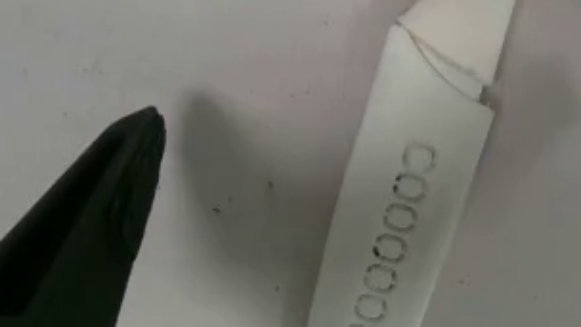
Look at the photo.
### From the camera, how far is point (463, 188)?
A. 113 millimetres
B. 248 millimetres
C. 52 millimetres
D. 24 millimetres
A

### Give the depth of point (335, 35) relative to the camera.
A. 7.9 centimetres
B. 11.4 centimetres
B

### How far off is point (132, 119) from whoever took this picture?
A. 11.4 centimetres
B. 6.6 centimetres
A

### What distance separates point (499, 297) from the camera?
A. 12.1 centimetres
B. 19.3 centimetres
A

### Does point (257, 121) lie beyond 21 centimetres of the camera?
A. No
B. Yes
A

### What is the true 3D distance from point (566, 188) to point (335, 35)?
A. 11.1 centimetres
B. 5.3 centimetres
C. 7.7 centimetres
B

